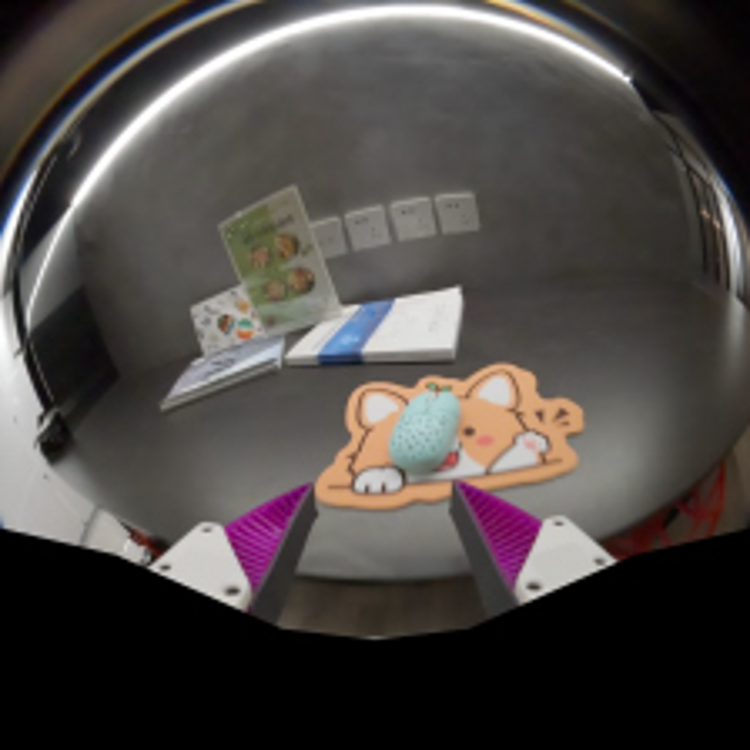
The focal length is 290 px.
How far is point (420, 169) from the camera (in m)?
0.521
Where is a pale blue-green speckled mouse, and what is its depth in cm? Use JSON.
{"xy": [423, 430], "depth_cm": 26.5}
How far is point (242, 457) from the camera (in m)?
0.341
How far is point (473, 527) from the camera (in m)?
0.103
